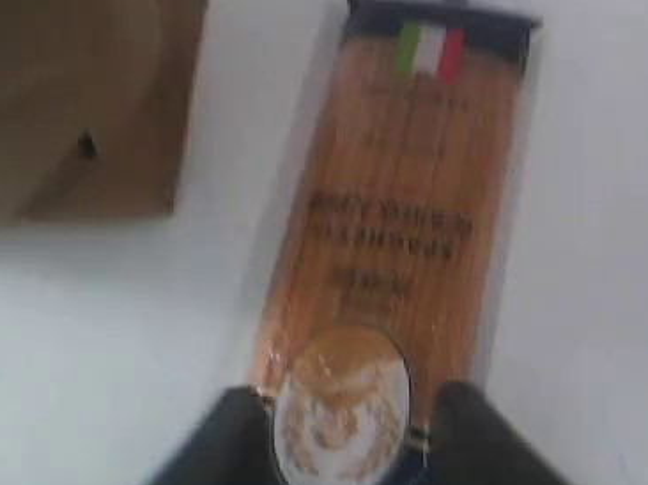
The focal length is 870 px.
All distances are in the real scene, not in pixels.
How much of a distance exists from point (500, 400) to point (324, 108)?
0.167m

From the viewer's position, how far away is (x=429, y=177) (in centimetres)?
40.5

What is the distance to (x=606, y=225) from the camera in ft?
1.346

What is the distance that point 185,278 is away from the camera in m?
0.409

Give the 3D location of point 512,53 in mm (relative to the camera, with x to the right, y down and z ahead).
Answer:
(96, -96, 442)

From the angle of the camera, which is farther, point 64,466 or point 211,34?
point 211,34

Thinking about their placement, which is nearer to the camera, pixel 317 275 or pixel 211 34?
pixel 317 275

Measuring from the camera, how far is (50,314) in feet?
1.326

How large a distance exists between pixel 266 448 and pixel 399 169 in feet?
0.470

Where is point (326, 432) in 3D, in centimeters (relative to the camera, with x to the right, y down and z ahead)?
(0.1, 7.5, 34.7)

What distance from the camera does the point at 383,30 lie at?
0.450 m

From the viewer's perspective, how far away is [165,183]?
426mm

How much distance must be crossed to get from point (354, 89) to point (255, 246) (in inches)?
3.71

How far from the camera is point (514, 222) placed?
0.414 m

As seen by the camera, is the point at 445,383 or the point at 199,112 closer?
the point at 445,383

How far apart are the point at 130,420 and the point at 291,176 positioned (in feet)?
0.453

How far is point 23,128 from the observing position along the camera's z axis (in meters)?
0.330

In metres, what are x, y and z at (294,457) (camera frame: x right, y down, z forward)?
(-0.011, 0.084, 0.344)

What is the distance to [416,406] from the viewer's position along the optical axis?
35.4 centimetres

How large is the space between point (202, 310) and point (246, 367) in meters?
0.040

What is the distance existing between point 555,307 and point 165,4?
0.857 ft
